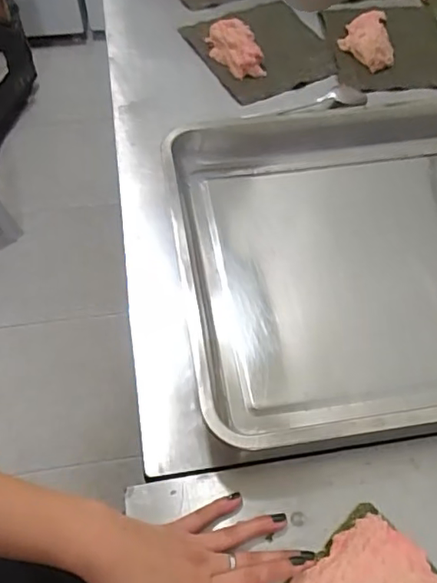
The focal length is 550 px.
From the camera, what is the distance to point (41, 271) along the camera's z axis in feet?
5.026

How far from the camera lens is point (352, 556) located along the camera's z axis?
16.84 inches

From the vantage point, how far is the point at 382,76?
0.761 meters

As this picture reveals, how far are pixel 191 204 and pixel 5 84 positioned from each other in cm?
135.8

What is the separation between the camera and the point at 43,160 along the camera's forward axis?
1742 millimetres

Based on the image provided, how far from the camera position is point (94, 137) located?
5.896ft

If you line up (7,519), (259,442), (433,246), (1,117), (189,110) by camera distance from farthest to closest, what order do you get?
(1,117), (189,110), (433,246), (259,442), (7,519)

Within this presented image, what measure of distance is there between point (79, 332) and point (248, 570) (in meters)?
1.140

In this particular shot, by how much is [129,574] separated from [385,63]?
2.311ft

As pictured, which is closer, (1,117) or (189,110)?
(189,110)

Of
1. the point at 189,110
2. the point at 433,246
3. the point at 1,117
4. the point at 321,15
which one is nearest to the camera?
the point at 433,246

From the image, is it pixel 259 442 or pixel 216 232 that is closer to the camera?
pixel 259 442

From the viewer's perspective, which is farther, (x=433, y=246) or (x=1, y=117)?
(x=1, y=117)

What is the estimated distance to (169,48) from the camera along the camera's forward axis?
80.9 cm

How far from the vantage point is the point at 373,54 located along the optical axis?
760 mm

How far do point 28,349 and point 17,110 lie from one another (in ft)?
2.634

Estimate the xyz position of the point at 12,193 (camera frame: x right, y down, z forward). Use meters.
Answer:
(-0.615, -0.291, 1.655)

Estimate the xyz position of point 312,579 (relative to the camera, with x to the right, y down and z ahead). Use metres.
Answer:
(0.071, 0.220, 0.418)

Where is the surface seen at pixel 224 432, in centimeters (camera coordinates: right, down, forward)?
(0.5, 11.4, 44.4)

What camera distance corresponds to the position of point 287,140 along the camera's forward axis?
2.193ft

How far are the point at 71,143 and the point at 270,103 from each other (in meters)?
1.214

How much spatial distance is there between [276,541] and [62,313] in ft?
3.799

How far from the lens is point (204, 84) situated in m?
0.750
